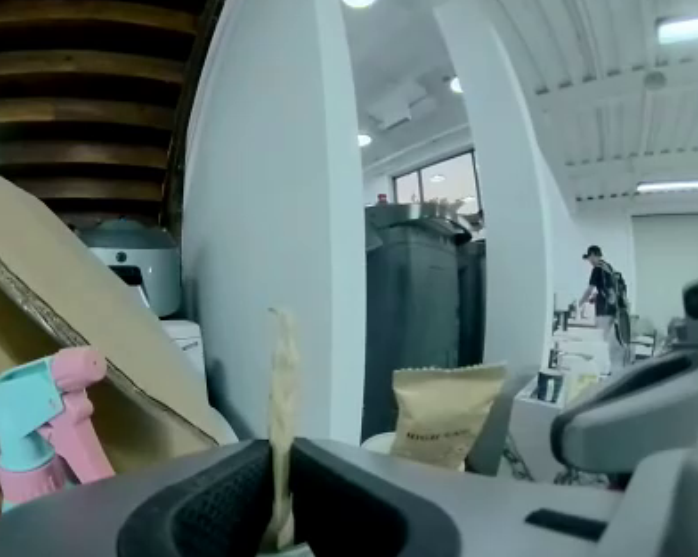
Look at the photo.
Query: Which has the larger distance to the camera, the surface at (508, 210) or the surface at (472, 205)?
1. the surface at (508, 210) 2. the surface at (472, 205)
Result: 2.
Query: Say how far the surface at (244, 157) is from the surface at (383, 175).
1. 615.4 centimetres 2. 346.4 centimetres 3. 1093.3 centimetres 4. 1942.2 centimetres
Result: 1.
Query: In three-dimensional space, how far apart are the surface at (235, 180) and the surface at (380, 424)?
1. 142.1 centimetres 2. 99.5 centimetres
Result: 2.
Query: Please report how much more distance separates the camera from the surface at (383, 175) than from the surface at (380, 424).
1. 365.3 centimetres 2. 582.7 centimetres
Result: 2.
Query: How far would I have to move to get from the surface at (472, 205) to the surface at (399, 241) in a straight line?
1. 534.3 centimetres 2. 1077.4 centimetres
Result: 1.
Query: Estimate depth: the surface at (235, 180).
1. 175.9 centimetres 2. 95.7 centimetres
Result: 2.
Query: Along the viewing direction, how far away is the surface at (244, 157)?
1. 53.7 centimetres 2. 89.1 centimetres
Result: 2.
